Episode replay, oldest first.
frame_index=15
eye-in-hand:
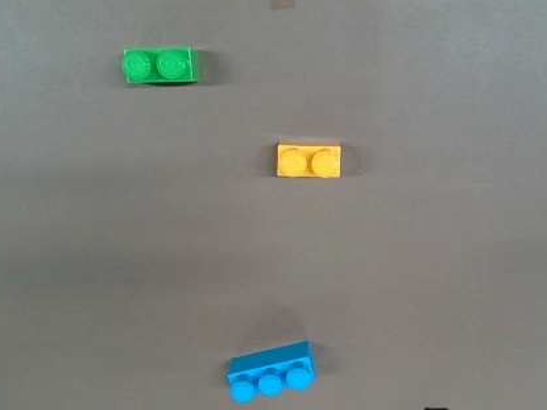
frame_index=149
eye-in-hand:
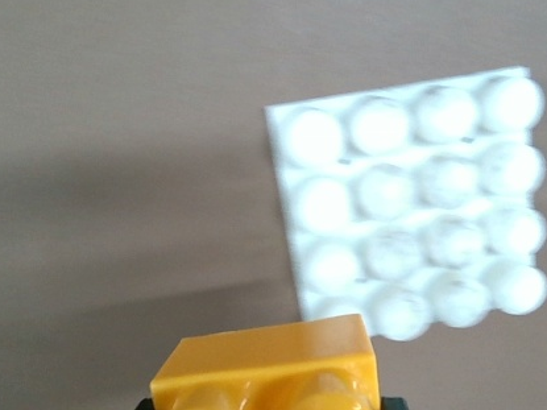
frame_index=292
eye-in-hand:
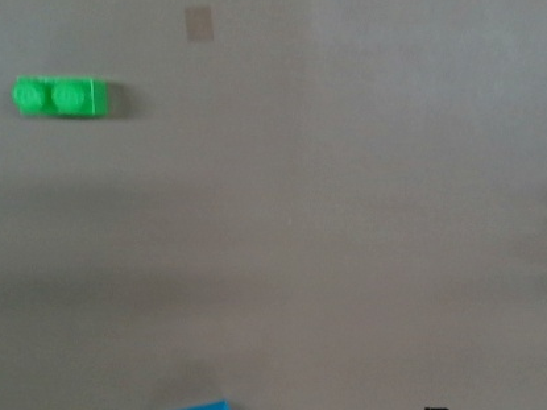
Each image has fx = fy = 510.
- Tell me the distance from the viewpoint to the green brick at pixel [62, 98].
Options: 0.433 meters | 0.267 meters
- 0.433 meters
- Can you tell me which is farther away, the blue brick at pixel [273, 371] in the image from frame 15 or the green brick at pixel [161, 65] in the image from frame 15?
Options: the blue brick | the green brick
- the blue brick
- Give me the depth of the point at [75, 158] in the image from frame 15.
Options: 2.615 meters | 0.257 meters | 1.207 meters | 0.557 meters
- 0.557 meters
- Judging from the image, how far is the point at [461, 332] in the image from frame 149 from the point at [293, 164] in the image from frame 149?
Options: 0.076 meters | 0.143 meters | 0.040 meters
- 0.143 meters
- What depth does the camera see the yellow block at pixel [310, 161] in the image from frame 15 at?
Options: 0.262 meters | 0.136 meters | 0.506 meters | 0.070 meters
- 0.506 meters
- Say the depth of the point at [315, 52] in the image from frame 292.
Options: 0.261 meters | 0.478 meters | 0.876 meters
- 0.478 meters
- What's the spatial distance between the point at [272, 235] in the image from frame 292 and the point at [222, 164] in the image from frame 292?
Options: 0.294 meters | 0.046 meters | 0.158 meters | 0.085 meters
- 0.085 meters
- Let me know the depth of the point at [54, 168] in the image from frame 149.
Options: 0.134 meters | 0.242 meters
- 0.242 meters
